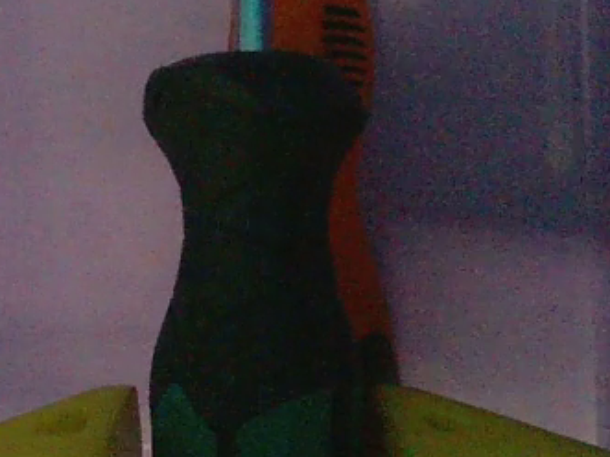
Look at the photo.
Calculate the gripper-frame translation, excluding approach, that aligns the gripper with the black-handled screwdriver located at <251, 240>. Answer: left by 0.0 inches, then up by 1.3 inches
